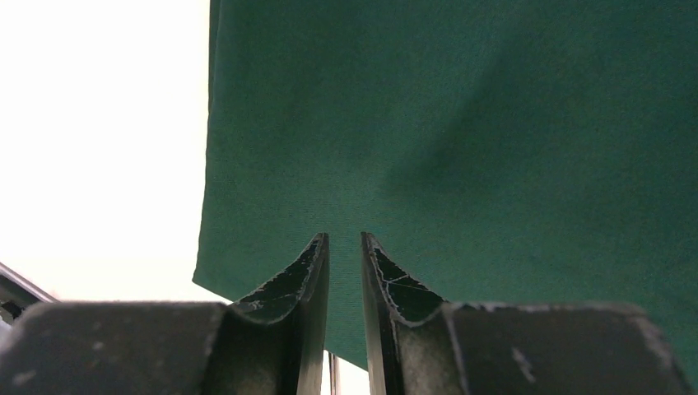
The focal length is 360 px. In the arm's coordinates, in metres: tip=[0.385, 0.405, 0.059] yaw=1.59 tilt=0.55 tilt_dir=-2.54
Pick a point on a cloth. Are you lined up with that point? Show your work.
Cloth: at (471, 127)
Spot straight below the gripper: (369, 200)
Error right in the picture ≈ 0.045 m
Error up in the picture ≈ 0.042 m
Picture right, in the arm's axes = (cos(yaw), sin(yaw)) = (cos(1.59), sin(1.59)) = (-0.019, 1.000)
Picture up, in the arm's axes = (-sin(yaw), cos(yaw)) = (-1.000, -0.019)
Move = error right × picture right + error up × picture up = 0.045 × (-0.019, 1.000) + 0.042 × (-1.000, -0.019) = (-0.043, 0.044) m
Goal = tip + move = (0.385, 0.405) + (-0.043, 0.044) = (0.342, 0.449) m
Distance to move = √((-0.043)² + 0.044²) = 0.062 m
Lined up (within 0.02 m)? 0.062 ≥ 0.02, so no
